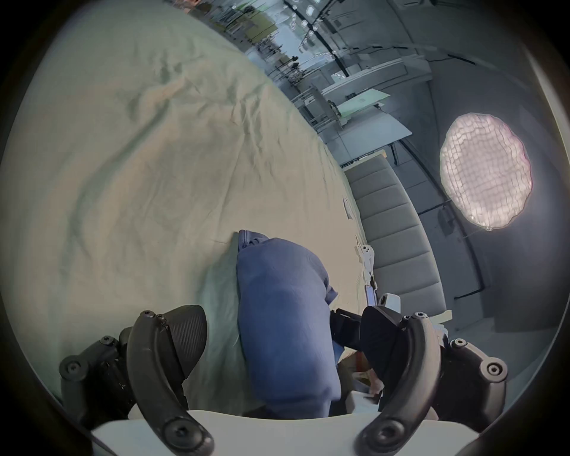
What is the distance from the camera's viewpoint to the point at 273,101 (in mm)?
483

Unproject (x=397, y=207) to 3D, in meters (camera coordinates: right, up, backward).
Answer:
(0.658, 0.126, -0.848)

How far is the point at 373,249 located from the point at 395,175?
53.9 cm

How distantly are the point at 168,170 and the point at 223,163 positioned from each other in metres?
0.08

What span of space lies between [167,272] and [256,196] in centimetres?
15.1

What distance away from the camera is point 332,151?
3.11 m

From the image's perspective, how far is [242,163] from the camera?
0.729ft

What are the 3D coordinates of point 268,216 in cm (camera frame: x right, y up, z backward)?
(-2.3, 1.7, -23.1)

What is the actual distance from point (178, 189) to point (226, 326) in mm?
124

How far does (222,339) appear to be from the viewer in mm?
110

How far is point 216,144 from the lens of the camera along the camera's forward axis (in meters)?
0.19

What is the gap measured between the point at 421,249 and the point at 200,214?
0.95 metres

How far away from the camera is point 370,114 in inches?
115.87

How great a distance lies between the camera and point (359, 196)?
1.05 m

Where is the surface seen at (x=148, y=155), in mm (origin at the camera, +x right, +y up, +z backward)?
(-121, 66, -109)

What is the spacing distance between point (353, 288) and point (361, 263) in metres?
0.20

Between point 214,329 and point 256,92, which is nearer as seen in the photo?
point 214,329

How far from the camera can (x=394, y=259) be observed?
75.7 cm

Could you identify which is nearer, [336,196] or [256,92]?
[256,92]

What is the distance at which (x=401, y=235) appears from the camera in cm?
77.8

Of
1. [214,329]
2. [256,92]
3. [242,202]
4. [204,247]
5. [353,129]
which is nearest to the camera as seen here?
[214,329]

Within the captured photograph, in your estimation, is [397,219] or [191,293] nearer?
[191,293]

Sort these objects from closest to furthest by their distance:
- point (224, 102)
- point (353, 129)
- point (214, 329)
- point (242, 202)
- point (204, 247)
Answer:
point (214, 329) < point (204, 247) < point (242, 202) < point (224, 102) < point (353, 129)
